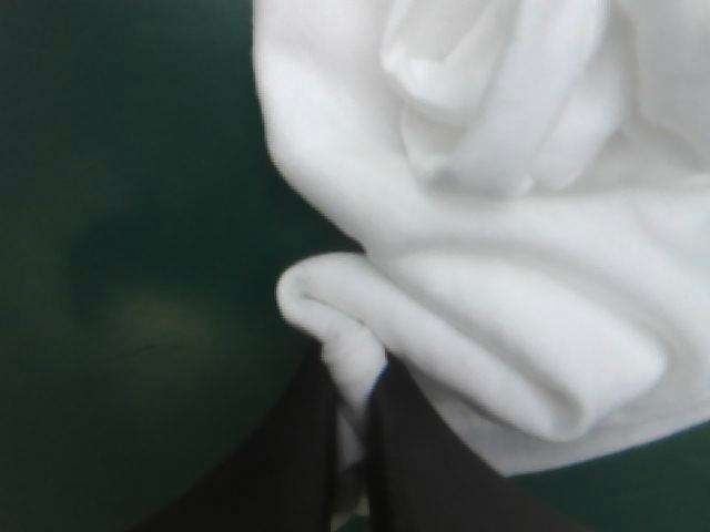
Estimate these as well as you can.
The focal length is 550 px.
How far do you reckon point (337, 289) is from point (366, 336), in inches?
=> Approx. 0.4 inches.
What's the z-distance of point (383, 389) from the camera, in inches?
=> Approx. 3.7 inches.
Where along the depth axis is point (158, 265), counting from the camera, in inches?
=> Approx. 4.1 inches.
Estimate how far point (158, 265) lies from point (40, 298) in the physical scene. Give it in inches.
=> Approx. 0.9 inches.
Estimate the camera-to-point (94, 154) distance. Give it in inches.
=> Approx. 3.8 inches.
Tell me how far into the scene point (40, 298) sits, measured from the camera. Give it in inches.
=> Approx. 4.1 inches.
